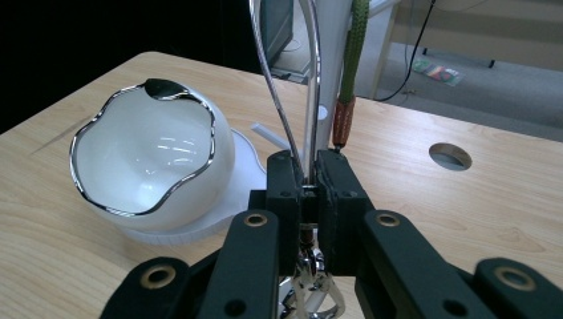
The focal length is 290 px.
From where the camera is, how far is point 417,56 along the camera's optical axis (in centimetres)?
202.6

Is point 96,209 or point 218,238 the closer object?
point 96,209

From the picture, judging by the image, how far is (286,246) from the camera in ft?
0.27

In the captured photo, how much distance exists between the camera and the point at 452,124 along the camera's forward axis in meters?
0.40

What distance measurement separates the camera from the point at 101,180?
260 mm

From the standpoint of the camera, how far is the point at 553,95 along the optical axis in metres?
1.70

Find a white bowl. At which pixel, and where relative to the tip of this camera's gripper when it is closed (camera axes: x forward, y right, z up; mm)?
[153, 165], offset (185, -141, 0)

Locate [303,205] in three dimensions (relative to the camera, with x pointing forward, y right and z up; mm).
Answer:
(93, 7, -15)

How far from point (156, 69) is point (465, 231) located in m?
0.51

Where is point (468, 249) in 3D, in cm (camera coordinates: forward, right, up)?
(27.0, 17.6, -8.5)

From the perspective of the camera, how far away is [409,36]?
1.32 metres

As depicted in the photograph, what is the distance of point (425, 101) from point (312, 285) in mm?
1781

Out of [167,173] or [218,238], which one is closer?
[218,238]

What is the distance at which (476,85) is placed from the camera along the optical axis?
1.77m

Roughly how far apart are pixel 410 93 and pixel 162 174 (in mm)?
1703

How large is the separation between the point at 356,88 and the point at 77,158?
1.67 metres

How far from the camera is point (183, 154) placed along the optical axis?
0.969 ft

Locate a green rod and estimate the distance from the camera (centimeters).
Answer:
(356,45), 16.1 centimeters

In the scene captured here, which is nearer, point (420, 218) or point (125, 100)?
point (125, 100)
